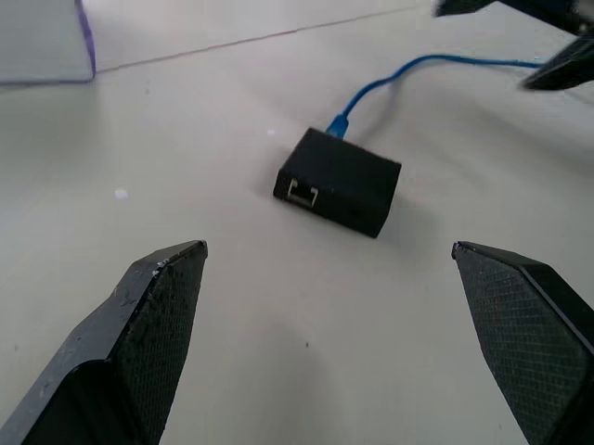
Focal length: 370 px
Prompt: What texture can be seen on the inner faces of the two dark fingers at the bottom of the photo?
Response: They have a fine, grid-like texture.

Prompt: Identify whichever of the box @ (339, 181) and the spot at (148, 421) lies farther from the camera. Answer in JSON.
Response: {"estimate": "box @ (339, 181)"}

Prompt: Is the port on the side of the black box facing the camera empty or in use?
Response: Empty

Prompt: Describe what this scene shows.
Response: A small black box sits on a pale tabletop with a blue cable running from its back toward the upper right. Dark gripper fingers reach in from the lower left and lower right, and another dark, blurry shape is in the upper right corner. Part of a pale object with a purple edge is in the upper left corner.

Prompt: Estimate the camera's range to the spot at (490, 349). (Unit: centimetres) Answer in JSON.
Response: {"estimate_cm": 8.3}

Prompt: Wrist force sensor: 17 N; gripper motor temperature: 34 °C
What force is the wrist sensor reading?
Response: The wrist force sensor reads 17 N.

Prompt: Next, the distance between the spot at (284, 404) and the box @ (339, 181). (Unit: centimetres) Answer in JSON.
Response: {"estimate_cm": 10.4}

